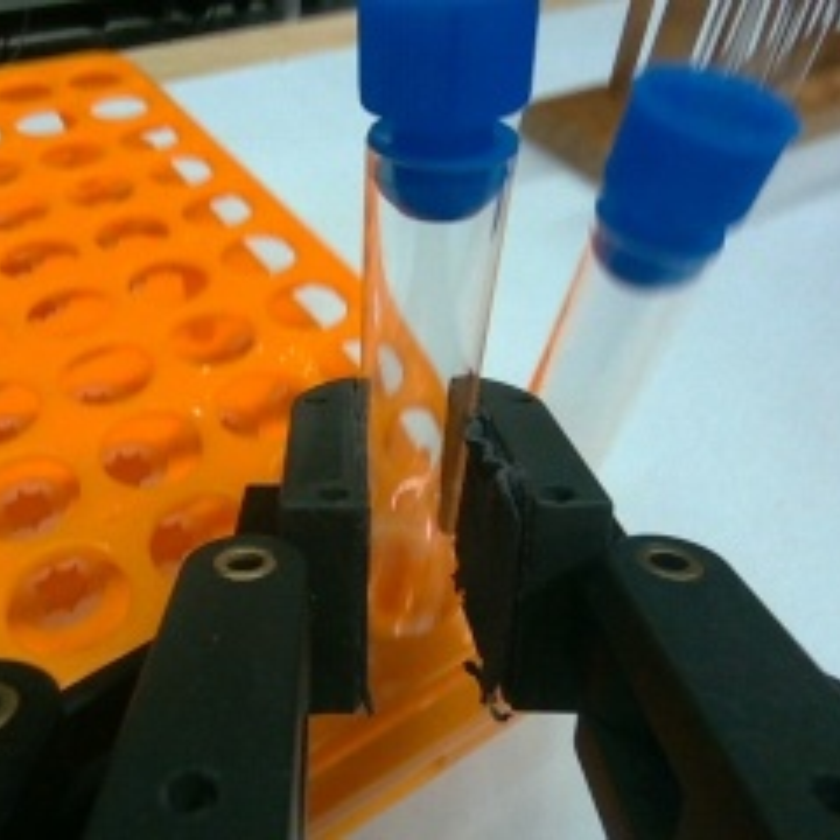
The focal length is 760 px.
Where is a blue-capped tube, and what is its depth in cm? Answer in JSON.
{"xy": [708, 131], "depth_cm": 7.0}
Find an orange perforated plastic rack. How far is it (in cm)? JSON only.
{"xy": [36, 309], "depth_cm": 16.3}
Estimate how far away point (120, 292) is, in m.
0.166
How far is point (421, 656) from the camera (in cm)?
9.5
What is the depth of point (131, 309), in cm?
16.2
